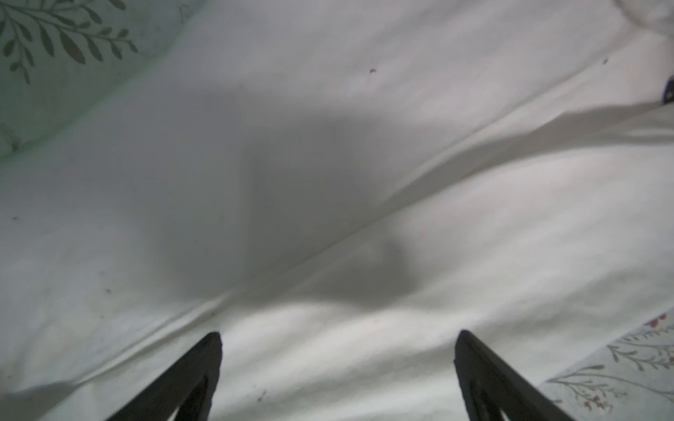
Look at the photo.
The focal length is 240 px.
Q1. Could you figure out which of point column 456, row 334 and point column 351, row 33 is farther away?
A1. point column 456, row 334

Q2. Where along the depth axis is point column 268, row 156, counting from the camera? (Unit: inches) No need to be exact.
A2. 4

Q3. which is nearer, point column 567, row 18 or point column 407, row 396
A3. point column 567, row 18

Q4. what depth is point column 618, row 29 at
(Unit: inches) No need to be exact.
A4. 4

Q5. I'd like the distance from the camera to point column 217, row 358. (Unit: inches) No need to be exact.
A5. 4

